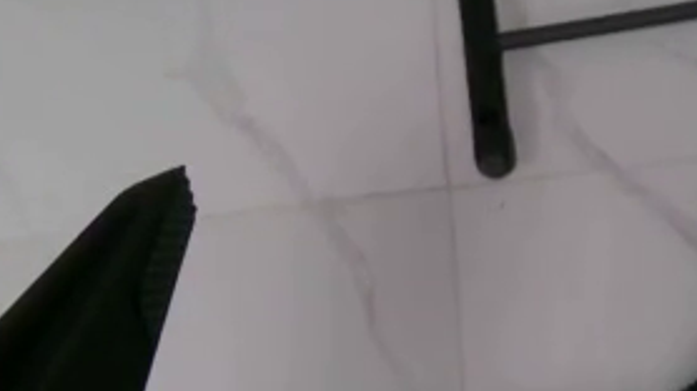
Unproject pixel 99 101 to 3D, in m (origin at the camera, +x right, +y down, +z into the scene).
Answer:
(-0.280, -0.106, 0.966)

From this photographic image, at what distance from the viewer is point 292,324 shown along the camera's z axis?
0.838m

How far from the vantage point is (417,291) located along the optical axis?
80.9 cm

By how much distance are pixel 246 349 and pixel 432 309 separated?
0.642 feet

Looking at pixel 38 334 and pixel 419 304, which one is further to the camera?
pixel 419 304

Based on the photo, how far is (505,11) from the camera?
853 mm

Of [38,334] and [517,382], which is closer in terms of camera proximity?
[38,334]

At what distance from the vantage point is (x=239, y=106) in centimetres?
91.4

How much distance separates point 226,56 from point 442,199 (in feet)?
0.983

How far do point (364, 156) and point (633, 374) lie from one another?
0.346m

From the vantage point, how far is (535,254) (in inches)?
30.84

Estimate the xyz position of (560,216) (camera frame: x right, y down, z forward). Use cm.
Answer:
(20.9, 2.2, 78.5)

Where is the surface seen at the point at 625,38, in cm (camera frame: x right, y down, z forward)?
(28.2, -15.9, 80.7)

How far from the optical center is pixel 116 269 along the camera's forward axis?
225mm

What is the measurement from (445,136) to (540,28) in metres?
0.150

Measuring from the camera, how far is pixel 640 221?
761mm

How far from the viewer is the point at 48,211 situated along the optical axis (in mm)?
949

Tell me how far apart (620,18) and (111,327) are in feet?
2.354

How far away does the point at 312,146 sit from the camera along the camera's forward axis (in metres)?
0.879

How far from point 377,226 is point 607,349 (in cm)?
25.8

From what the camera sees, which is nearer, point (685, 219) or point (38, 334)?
point (38, 334)
